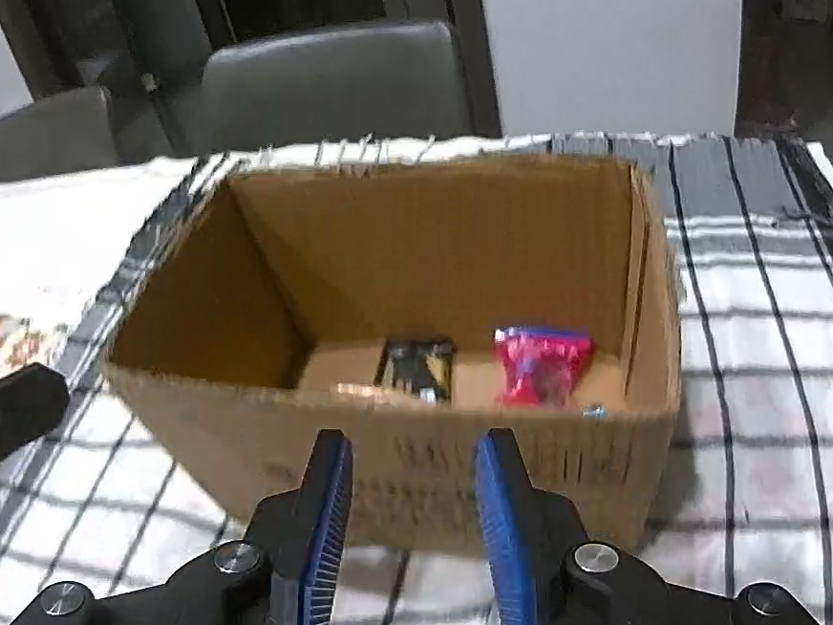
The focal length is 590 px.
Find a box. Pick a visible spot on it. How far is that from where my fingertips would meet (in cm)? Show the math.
Where the fingertips would meet: pixel (418, 449), depth ≈ 12.9 cm
Box: pixel (280, 290), depth ≈ 38.0 cm
Forward = object depth - fingertip depth = 38.0 - 12.9 = 25.1 cm
Right of the fingertips ≈ -8.8 cm
Down from the fingertips ≈ -3.4 cm
Straight-line distance = √(forward² + right² + down²) = √(25.1² + (-8.8)² + (-3.4)²) = 26.8 cm
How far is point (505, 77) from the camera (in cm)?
133.0
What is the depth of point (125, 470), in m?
0.37
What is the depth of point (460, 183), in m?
0.29
